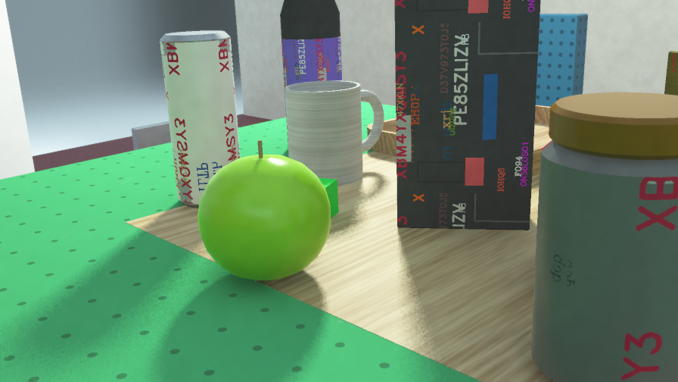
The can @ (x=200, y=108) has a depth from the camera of 51 centimetres.
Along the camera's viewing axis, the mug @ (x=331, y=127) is 57 centimetres out.
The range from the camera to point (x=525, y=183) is 45 centimetres.
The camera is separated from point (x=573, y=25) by 250 centimetres.
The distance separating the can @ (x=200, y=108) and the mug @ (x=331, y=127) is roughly 11 centimetres.
